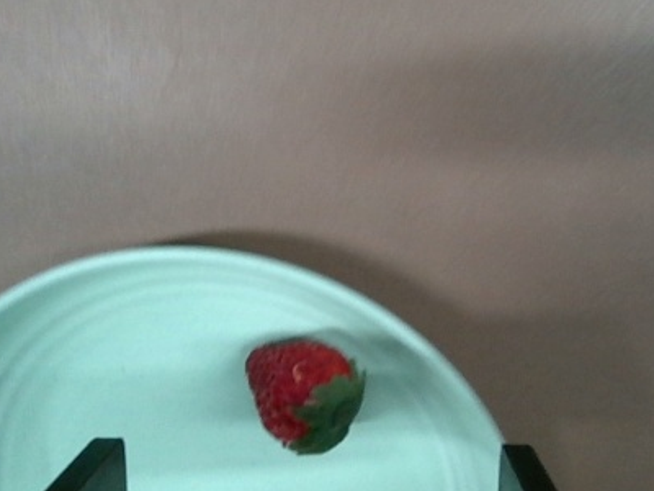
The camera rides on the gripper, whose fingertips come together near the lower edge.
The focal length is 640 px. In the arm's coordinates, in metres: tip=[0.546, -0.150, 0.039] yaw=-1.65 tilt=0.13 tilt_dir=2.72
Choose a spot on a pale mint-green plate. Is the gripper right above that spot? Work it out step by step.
Pale mint-green plate: pixel (125, 346)
Going straight down, the gripper lands at: (319, 443)
Offset right in the picture ≈ -0.064 m
Offset up in the picture ≈ 0.021 m
Picture right, in the arm's axes = (cos(yaw), sin(yaw)) = (cos(-1.65), sin(-1.65)) = (-0.079, -0.997)
Picture up, in the arm's axes = (-sin(yaw), cos(yaw)) = (0.997, -0.079)
Move = offset right * picture right + offset up * picture up = -0.064 * (-0.079, -0.997) + 0.021 * (0.997, -0.079) = (0.026, 0.062) m
Goal = tip + move = (0.546, -0.150) + (0.026, 0.062) = (0.572, -0.088) m
Distance to move = sqrt(0.026^2 + 0.062^2) = 0.067 m
Lined up (within 0.02 m)? 0.067 >= 0.02, so no
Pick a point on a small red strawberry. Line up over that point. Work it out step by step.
Small red strawberry: pixel (306, 387)
Going straight down, the gripper lands at: (319, 443)
Offset right in the picture ≈ -0.003 m
Offset up in the picture ≈ 0.017 m
Picture right, in the arm's axes = (cos(yaw), sin(yaw)) = (cos(-1.65), sin(-1.65)) = (-0.079, -0.997)
Picture up, in the arm's axes = (-sin(yaw), cos(yaw)) = (0.997, -0.079)
Move = offset right * picture right + offset up * picture up = -0.003 * (-0.079, -0.997) + 0.017 * (0.997, -0.079) = (0.017, 0.002) m
Goal = tip + move = (0.546, -0.150) + (0.017, 0.002) = (0.563, -0.148) m
Distance to move = sqrt(0.017^2 + 0.002^2) = 0.017 m
Lined up before moving (within 0.02 m)? 0.017 < 0.02, so yes
